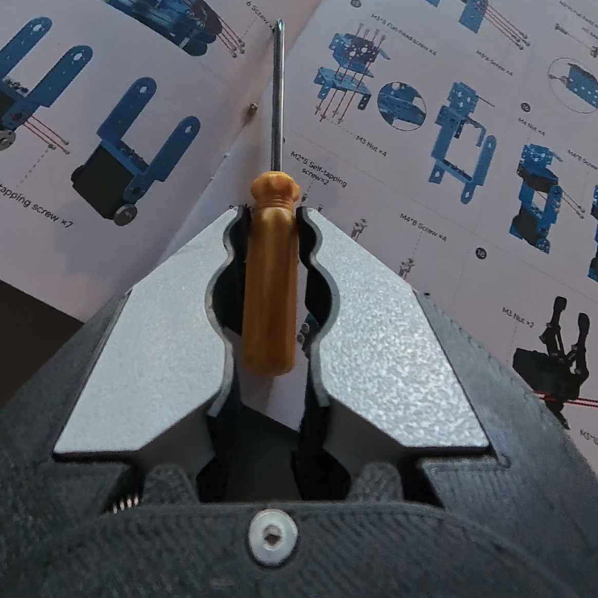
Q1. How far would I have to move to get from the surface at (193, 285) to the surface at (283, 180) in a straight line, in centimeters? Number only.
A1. 6.1

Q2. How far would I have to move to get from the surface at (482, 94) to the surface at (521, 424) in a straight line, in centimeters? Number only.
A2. 17.6

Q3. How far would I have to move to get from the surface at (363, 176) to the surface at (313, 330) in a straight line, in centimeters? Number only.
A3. 6.6

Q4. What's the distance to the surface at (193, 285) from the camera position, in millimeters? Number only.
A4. 97

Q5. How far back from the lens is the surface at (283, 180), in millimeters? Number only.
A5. 140

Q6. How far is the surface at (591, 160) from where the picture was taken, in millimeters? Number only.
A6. 201

